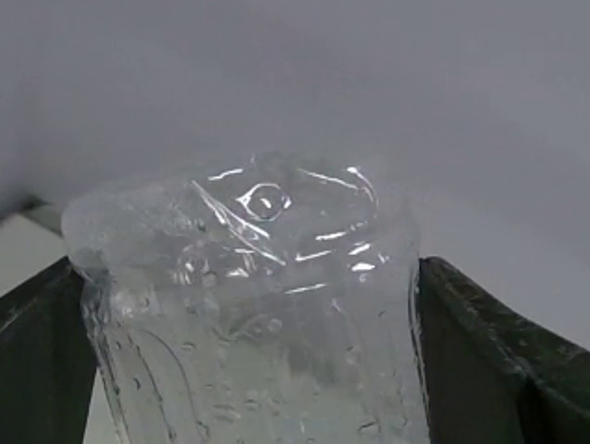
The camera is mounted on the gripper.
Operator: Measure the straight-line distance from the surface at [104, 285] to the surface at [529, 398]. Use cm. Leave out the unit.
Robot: 8.6
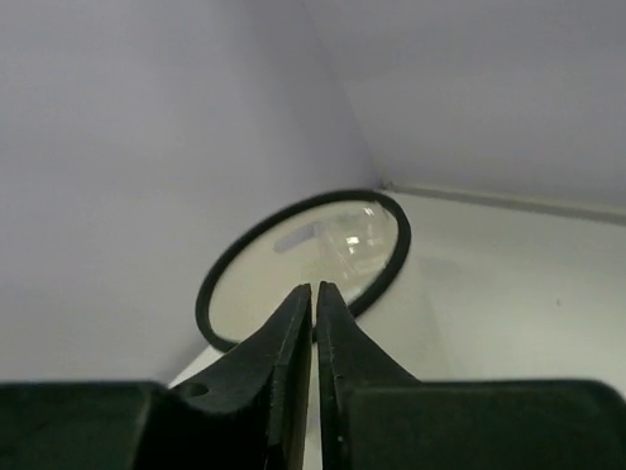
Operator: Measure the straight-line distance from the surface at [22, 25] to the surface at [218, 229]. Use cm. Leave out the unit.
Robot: 37.1
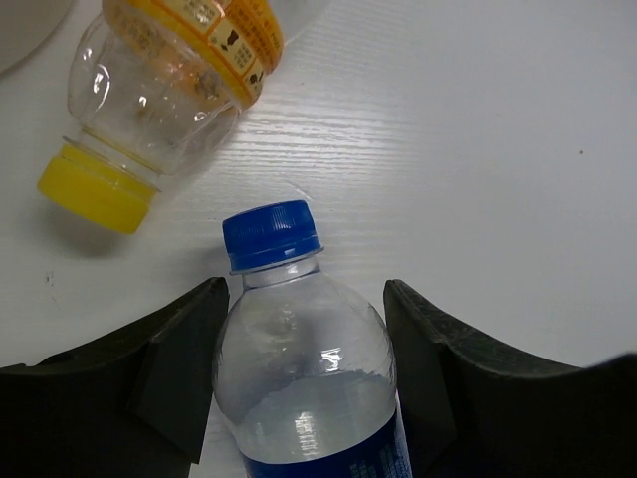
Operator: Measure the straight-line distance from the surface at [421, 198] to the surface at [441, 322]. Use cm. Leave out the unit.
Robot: 11.4
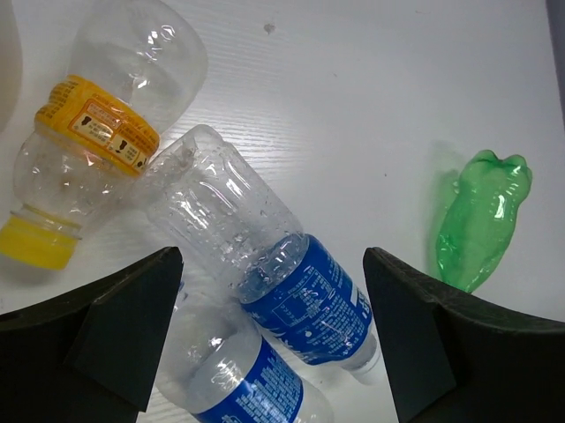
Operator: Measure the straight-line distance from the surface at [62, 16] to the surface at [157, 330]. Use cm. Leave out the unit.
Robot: 20.1
